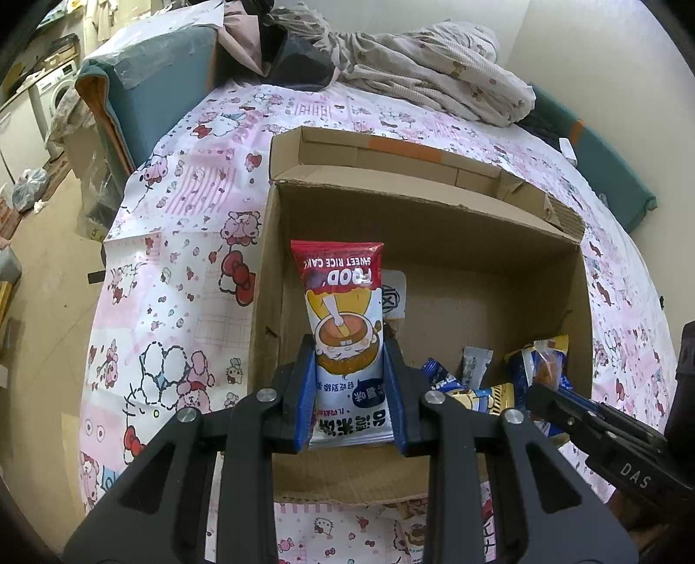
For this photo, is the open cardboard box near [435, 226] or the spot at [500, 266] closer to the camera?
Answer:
The open cardboard box near [435, 226].
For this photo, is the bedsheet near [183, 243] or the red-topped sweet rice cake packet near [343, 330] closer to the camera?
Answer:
The red-topped sweet rice cake packet.
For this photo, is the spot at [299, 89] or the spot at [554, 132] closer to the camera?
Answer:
The spot at [299, 89].
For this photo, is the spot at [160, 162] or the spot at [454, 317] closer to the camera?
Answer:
The spot at [454, 317].
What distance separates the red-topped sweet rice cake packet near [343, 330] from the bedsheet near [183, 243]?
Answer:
~247 millimeters.
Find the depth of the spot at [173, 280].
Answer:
~243 millimeters.
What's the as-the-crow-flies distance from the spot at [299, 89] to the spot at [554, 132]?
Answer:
~1101 millimeters.
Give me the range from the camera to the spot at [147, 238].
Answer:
~257 millimeters.
